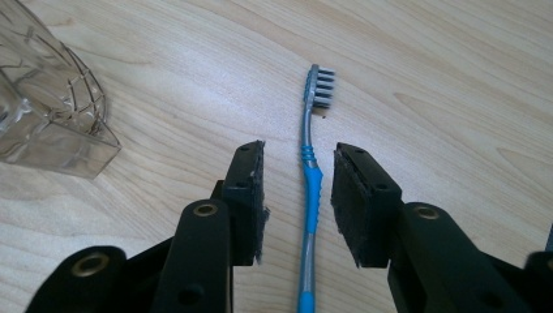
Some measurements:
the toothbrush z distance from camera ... 16.3 cm
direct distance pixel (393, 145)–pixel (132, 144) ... 16.5 cm
